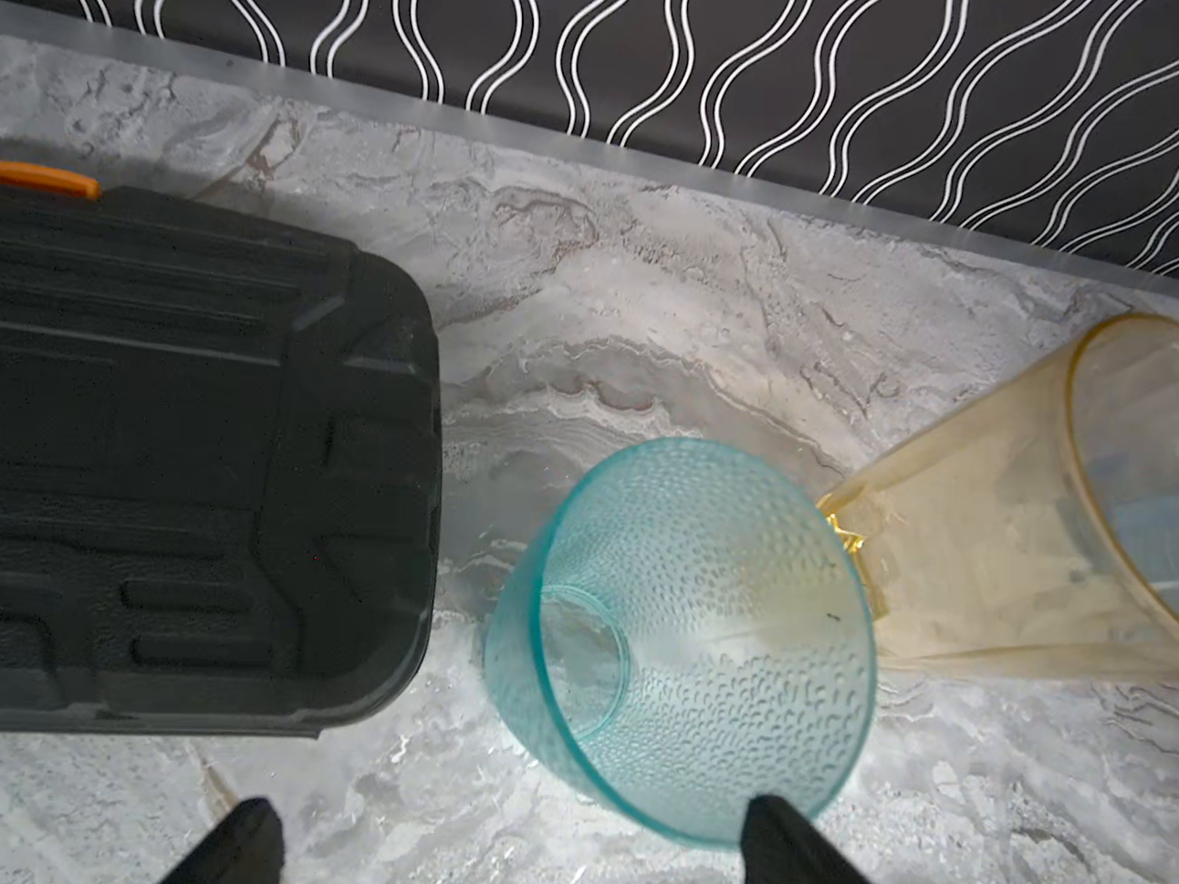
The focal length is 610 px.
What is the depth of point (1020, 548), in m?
0.146
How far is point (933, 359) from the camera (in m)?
0.330
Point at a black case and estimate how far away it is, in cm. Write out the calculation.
Location: (46, 440)
Edges: (37, 730), (49, 195)
Apparent size = √((49 - 37)² + (730 - 195)²) = 535 px
Physical size ≈ 13.7 cm
Depth = focal length · physical size / apparent size = 610 · 13.7 / 535 = 15.6 cm
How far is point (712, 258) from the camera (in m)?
0.318
